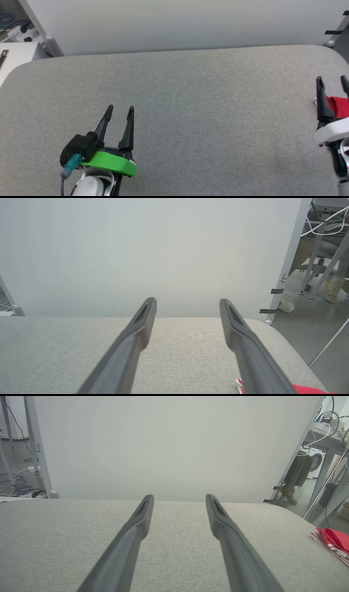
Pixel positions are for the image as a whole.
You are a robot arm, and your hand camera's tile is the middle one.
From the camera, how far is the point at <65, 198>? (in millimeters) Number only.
517
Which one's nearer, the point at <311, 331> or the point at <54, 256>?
point at <54, 256>
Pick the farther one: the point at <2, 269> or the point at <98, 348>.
point at <2, 269>
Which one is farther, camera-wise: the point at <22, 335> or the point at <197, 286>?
point at <197, 286>
